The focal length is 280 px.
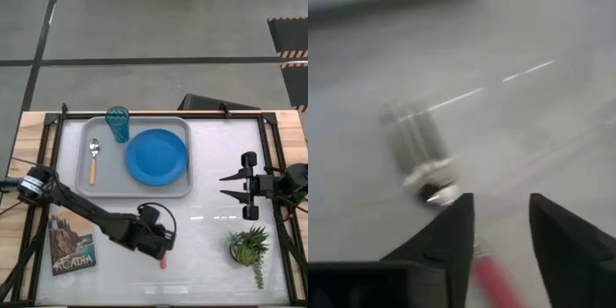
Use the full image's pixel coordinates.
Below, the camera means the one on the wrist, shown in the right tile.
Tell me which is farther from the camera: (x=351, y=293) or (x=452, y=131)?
(x=452, y=131)

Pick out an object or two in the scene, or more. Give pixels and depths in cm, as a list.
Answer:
- handle (494,278): 15.0 cm

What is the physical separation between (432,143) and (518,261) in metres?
0.08

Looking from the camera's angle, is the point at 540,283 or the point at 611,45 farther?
the point at 611,45

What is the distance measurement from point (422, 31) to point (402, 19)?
0.039 ft

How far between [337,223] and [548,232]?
3.94 inches

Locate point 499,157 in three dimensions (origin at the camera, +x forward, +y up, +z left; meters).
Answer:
(0.159, -0.002, -0.022)

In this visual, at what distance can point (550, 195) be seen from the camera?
16.6 cm

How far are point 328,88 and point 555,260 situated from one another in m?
0.13

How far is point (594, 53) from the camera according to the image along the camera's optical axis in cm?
18.9

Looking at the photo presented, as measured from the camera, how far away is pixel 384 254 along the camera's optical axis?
5.42 inches

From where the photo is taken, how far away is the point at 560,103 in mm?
176

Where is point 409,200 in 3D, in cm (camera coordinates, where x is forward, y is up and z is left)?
(14.4, -2.4, 2.7)

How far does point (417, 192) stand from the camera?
145 mm

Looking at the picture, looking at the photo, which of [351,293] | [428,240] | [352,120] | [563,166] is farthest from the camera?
[563,166]

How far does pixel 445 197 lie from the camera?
14.9 centimetres

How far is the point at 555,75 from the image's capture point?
17.7 cm

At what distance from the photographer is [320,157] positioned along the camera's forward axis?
13.5 centimetres
